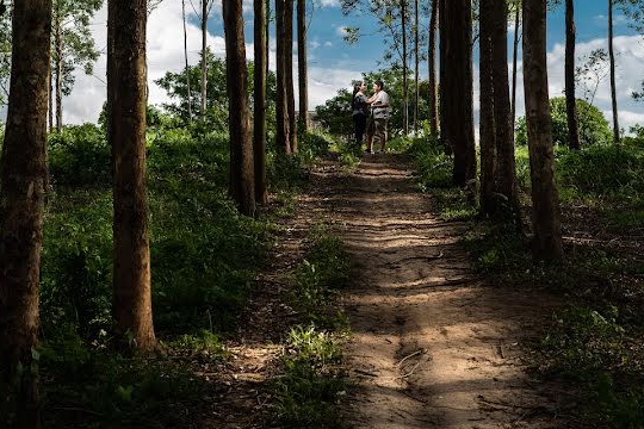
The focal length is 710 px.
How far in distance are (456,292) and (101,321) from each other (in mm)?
4499

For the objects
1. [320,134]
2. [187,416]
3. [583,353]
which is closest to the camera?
[187,416]

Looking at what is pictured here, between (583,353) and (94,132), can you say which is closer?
(583,353)

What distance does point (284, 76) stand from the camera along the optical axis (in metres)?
20.6

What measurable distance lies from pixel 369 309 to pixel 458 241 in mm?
3714

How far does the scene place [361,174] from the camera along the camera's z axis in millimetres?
20518

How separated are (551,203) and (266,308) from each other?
4285mm

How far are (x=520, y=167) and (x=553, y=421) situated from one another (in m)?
15.5

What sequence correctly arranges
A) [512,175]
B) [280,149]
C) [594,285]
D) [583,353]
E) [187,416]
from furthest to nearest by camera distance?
1. [280,149]
2. [512,175]
3. [594,285]
4. [583,353]
5. [187,416]

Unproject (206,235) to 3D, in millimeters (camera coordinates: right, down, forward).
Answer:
(-1775, 321, 11055)

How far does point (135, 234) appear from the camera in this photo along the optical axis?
6.81m

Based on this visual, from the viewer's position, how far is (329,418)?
5632 millimetres

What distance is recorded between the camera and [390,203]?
1599 centimetres

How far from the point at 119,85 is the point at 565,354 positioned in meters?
4.98

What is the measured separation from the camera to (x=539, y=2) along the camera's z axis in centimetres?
962

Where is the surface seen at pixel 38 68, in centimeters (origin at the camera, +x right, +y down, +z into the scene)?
(-178, -92, 452)

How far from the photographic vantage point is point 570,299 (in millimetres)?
8481

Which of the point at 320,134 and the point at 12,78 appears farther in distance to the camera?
the point at 320,134

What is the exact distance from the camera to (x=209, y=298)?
8257 millimetres

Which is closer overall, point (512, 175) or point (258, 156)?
point (512, 175)

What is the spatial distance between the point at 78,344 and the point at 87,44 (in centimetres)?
4092

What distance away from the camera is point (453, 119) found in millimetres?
19653

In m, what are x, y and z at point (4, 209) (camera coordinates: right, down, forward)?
(-1.97, -0.03, 4.48)
